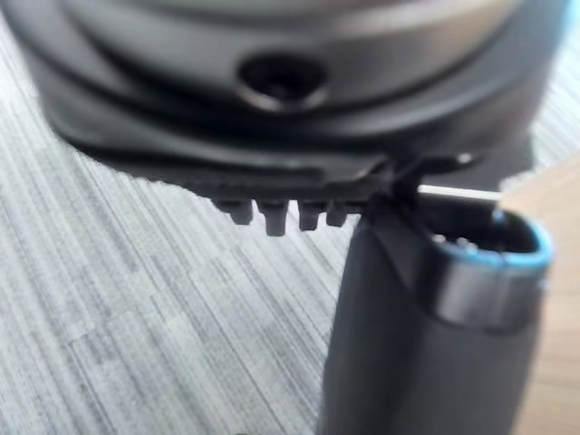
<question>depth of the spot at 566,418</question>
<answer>7.9 in.</answer>
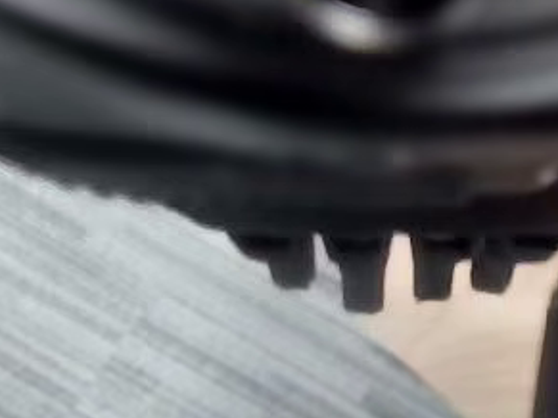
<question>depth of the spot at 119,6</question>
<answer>2.0 in.</answer>
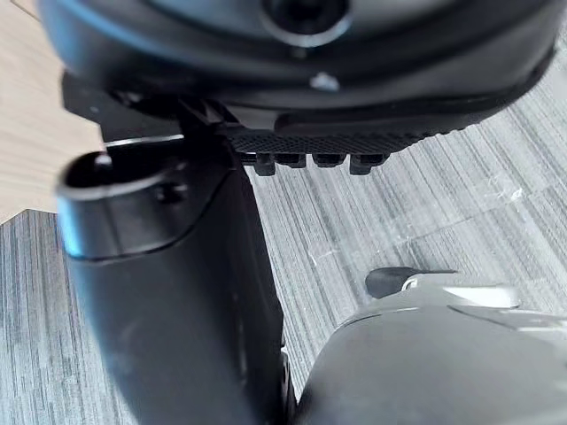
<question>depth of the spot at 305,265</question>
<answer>25.5 in.</answer>
